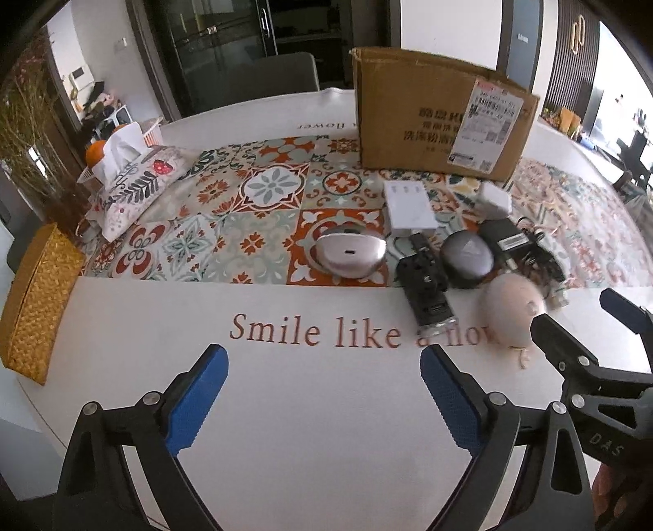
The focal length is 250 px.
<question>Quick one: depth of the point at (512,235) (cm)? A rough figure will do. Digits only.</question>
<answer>20</answer>
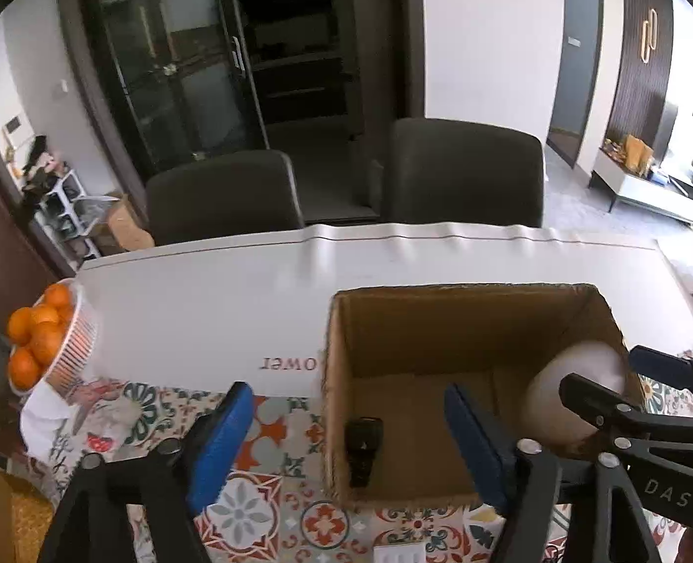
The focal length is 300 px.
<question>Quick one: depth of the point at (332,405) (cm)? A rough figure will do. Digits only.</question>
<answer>17</answer>
